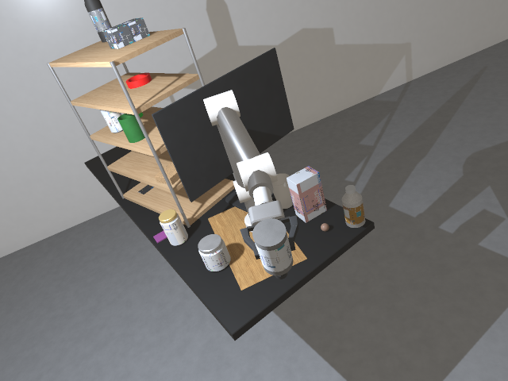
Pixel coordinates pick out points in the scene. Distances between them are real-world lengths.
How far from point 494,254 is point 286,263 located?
178.6cm

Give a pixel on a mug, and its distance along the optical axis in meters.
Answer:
[131, 128], 1.412 meters

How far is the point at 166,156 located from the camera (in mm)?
1652

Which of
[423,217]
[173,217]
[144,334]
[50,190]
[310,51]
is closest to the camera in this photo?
[173,217]

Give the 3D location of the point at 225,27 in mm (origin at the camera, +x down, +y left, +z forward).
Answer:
(-1357, 241, 3225)

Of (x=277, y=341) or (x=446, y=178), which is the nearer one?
(x=277, y=341)

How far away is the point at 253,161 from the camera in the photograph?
964mm

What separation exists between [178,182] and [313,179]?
50.2 centimetres

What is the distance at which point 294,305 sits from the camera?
2155mm

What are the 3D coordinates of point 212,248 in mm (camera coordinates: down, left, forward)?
(181, 129, 1200)

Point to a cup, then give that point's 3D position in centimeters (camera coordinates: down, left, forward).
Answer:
(282, 190), at (0.1, -10.2, 137.1)

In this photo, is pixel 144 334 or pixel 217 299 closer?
pixel 217 299

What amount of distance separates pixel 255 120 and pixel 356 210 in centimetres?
51.7

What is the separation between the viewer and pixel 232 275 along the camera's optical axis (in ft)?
4.003

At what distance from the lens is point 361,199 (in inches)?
47.28

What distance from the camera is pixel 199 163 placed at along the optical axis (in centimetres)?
133.8

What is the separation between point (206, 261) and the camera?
122.6cm

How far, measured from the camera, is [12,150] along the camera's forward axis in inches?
120.75

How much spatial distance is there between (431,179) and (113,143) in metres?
2.169
